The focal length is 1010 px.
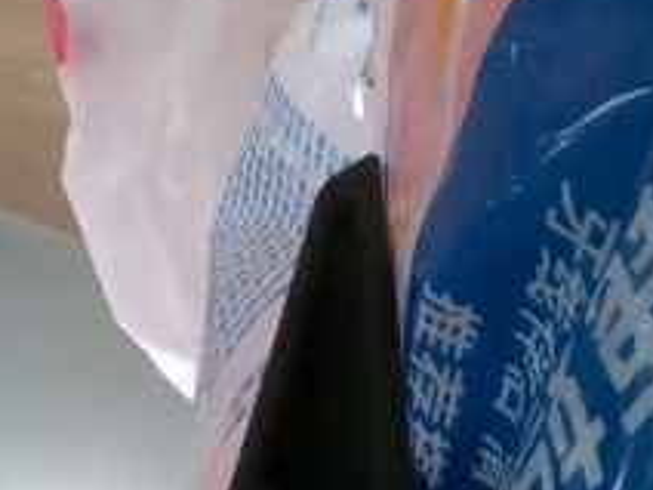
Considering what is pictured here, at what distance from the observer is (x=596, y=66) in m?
0.074

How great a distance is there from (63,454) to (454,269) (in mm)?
1945

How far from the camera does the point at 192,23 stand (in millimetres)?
263

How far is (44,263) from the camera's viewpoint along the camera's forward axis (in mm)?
1822

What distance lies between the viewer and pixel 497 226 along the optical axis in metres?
0.080

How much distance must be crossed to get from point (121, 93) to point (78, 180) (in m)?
0.024

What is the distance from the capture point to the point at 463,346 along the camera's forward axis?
0.082 metres

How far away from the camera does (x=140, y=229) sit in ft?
0.828

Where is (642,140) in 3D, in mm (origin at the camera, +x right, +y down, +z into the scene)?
(22, -7, 71)

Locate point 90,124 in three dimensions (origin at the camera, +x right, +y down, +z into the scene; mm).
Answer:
(-58, -30, 250)

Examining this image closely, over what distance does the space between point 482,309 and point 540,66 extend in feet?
0.064

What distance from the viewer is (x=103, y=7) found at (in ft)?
0.825

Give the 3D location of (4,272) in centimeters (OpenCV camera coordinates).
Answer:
(-60.5, 5.0, 191.1)

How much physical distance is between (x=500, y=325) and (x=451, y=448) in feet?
0.038

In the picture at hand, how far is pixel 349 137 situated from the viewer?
119 millimetres

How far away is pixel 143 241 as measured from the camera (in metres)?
0.252

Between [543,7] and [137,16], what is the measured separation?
191 mm
